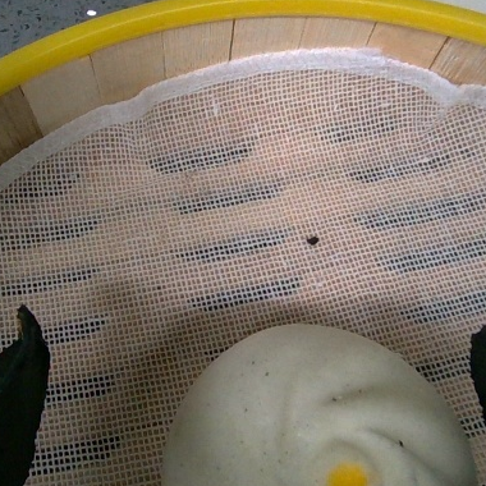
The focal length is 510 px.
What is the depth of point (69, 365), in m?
0.115
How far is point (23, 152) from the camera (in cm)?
12.0
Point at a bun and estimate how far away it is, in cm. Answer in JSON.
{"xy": [317, 438], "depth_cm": 8.1}
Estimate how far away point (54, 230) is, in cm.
12.6
